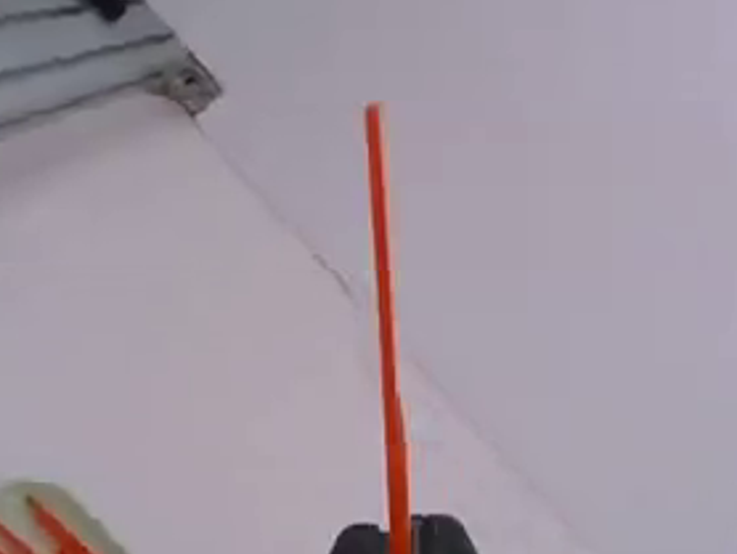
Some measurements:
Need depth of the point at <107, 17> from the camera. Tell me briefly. It's about 29.9 in away.
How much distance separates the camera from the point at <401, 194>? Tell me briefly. About 32.7 in from the camera.
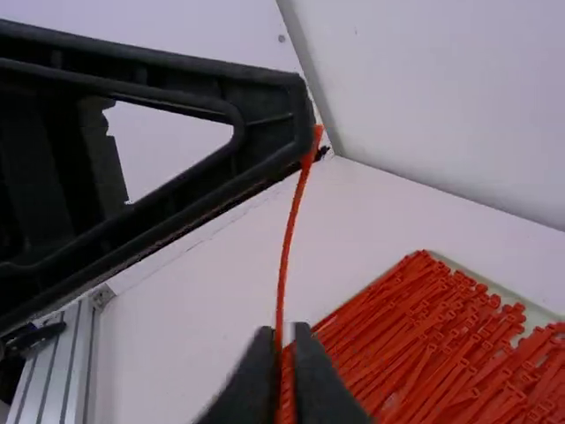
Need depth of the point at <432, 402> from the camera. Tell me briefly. It's about 13.0 in away.
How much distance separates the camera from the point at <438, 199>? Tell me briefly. About 23.1 in from the camera.
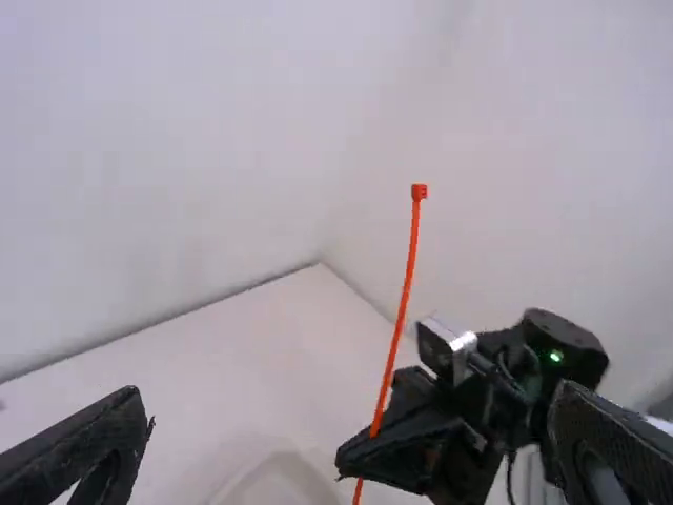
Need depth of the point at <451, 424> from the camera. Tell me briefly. It's about 11.1 in away.
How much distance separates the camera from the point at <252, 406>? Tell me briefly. About 24.2 in from the camera.
